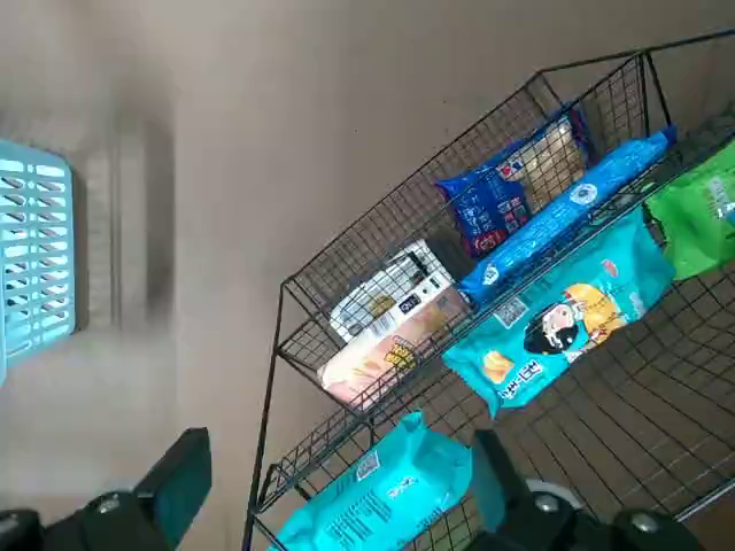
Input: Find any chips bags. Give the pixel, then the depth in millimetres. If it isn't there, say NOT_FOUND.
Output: 563,327, 221 millimetres
